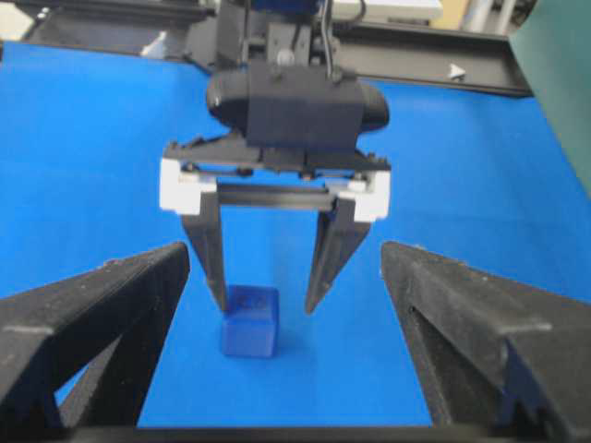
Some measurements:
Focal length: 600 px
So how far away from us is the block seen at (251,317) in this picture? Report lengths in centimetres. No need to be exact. 43 centimetres.
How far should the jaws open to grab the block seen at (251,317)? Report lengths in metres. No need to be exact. 0.04 metres.
